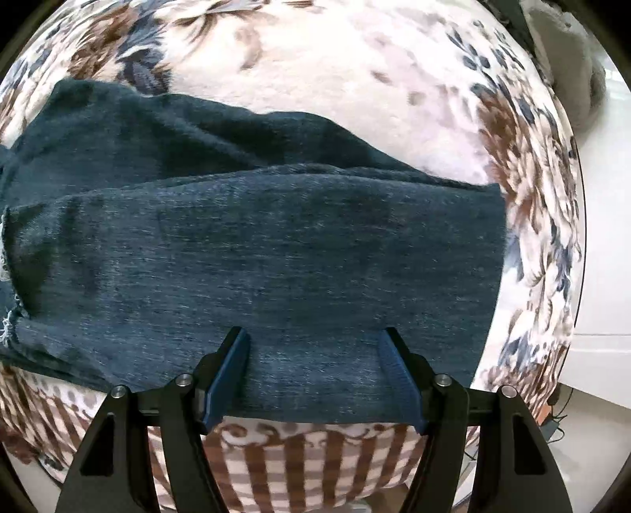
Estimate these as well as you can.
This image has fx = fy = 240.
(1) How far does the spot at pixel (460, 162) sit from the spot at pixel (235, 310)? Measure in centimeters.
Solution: Around 21.0 centimeters.
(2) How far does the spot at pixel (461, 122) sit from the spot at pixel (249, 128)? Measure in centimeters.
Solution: Around 19.4 centimeters.
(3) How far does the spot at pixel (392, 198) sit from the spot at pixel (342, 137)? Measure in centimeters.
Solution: Around 5.4 centimeters.
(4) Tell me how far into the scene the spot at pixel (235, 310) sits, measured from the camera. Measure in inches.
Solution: Around 4.9 inches.
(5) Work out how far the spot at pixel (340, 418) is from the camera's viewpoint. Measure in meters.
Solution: Around 0.127 meters.
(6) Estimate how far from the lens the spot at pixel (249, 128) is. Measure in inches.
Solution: Around 5.0 inches.
